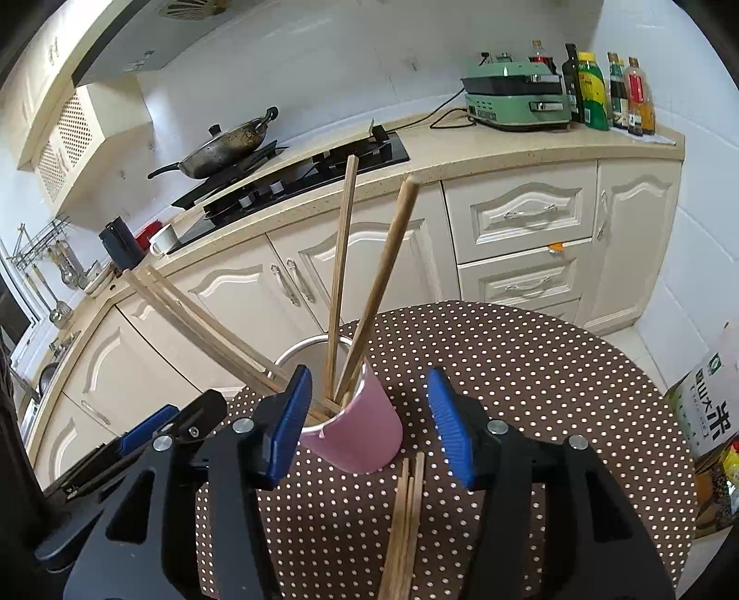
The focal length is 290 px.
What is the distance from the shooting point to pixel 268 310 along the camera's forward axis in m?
0.771

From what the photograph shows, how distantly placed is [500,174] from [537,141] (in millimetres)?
143

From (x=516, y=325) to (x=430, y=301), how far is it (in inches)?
17.67

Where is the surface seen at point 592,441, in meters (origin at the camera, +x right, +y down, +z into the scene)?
(0.191, 0.121, 0.165)

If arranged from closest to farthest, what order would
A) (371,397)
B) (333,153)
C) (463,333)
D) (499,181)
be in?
(371,397) → (463,333) → (499,181) → (333,153)

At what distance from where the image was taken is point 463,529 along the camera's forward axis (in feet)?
0.518

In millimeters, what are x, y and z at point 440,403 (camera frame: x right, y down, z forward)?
(27, 39, 100)

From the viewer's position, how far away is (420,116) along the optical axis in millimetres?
860

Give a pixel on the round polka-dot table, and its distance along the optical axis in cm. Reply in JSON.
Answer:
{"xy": [531, 393], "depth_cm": 22.3}

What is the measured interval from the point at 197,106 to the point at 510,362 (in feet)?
4.313

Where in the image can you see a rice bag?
(714, 416)

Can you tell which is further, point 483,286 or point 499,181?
point 483,286

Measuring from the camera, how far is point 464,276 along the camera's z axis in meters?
0.675

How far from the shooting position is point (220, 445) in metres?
0.067

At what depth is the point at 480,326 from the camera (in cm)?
30.2

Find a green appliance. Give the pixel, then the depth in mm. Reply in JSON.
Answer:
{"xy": [517, 99], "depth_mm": 478}

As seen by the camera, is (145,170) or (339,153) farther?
(145,170)

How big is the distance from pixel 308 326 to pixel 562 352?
26.84 inches

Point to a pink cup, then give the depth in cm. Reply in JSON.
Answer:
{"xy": [358, 432], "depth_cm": 17.1}

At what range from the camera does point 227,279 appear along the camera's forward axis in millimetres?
698

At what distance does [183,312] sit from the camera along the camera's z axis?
0.535 ft
